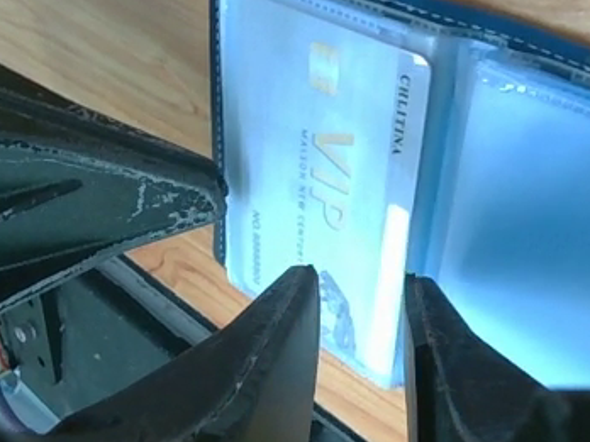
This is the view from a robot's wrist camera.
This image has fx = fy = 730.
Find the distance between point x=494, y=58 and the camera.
12.9 cm, roughly.
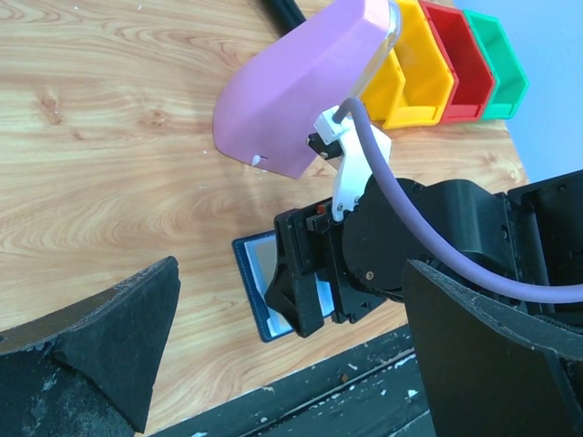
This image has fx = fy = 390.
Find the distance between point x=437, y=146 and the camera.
62.8 cm, roughly.
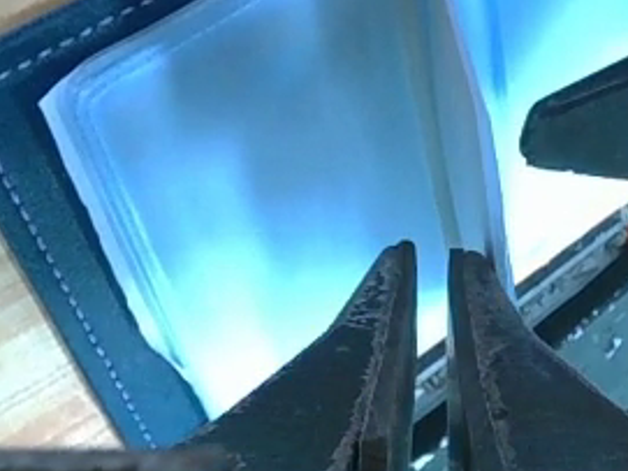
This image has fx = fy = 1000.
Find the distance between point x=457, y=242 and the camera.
21.0 cm, roughly.
